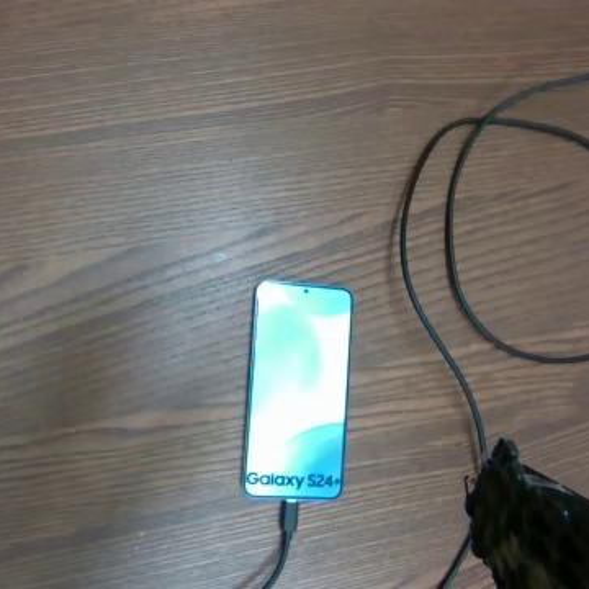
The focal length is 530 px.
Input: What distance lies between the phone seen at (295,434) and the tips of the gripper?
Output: 30.7 cm
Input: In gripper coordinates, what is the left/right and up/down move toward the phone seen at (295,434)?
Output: right: 4.5 cm, down: 19.2 cm
